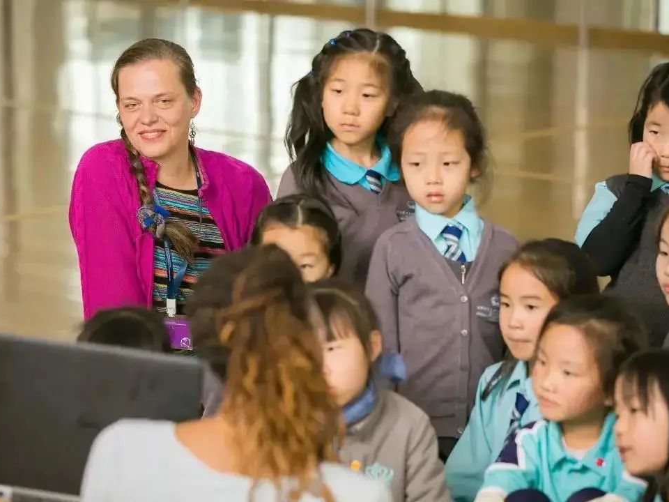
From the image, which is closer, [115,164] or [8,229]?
[115,164]

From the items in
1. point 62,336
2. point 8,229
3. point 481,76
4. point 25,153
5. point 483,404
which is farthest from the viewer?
point 481,76

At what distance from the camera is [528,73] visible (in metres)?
22.0

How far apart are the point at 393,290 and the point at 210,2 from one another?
21517mm

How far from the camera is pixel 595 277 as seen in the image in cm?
688

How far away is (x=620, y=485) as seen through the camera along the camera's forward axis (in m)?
5.98

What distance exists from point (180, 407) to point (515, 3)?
2181cm

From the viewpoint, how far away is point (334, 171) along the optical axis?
7949 mm

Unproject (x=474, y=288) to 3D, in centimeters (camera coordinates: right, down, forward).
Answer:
(38, 10, 713)

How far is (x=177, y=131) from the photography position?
7.61m

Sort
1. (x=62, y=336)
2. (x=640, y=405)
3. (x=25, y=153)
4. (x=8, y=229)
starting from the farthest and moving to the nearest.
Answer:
(x=25, y=153) → (x=8, y=229) → (x=62, y=336) → (x=640, y=405)

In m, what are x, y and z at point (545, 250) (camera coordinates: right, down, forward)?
(0.55, 0.00, 6.82)

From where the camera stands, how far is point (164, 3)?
92.7 feet

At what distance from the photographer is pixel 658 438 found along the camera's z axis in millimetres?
5683

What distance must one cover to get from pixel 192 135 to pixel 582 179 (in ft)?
25.5

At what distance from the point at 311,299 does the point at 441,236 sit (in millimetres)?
2837

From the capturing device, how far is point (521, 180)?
623 inches

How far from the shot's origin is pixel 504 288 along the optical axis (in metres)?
6.83

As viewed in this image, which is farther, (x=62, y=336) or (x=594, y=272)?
(x=62, y=336)

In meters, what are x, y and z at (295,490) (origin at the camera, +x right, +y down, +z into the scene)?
(-0.06, 0.40, 4.30)

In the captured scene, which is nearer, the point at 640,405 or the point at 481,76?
the point at 640,405

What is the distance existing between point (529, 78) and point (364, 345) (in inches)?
625

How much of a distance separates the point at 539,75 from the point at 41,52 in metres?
4.59
